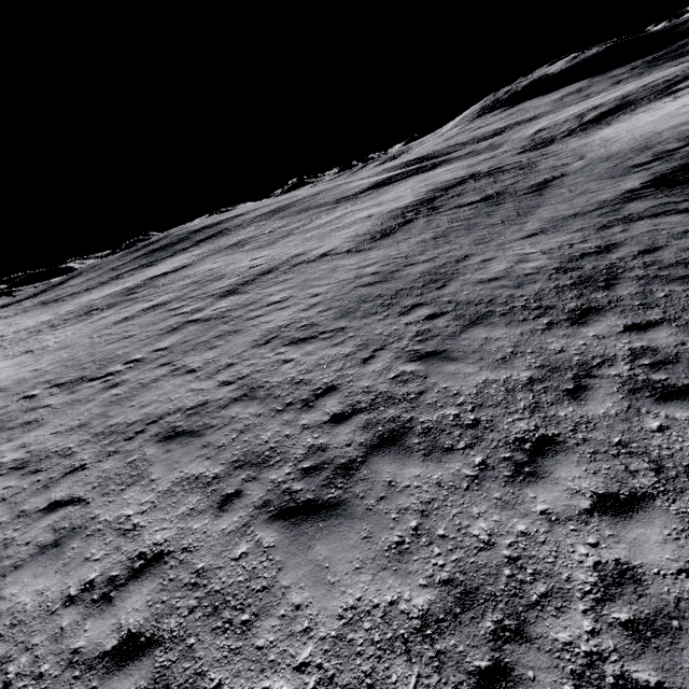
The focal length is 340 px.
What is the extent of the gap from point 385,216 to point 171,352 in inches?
649

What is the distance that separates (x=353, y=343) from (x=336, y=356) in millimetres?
653

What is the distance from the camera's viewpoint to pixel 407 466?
203 inches

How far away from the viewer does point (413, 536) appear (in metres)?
4.23

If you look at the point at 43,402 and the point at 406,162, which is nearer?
the point at 43,402

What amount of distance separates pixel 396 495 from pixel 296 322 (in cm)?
777

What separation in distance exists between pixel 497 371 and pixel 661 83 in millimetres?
43875

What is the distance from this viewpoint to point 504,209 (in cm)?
1653

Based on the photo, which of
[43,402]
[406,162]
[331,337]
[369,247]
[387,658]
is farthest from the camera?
[406,162]

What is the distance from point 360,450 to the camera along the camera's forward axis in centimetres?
569

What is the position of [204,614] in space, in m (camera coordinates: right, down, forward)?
(-1.68, 3.23, 4.12)

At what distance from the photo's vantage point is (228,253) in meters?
34.8

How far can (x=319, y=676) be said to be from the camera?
332 cm

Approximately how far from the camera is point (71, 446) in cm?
863

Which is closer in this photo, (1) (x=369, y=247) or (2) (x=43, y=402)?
(2) (x=43, y=402)

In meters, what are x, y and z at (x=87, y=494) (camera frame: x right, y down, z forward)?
(-5.02, 2.93, 6.73)

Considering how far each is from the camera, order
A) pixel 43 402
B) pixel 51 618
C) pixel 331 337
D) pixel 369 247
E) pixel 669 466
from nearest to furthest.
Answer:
1. pixel 669 466
2. pixel 51 618
3. pixel 331 337
4. pixel 43 402
5. pixel 369 247

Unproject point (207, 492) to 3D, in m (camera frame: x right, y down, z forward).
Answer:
(-2.34, 2.52, 5.87)

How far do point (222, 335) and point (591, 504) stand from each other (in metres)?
11.8

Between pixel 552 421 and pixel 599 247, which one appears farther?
pixel 599 247

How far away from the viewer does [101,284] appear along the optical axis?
1924 inches

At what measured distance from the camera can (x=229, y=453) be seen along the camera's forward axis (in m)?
6.59

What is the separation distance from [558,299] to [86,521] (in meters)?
10.6
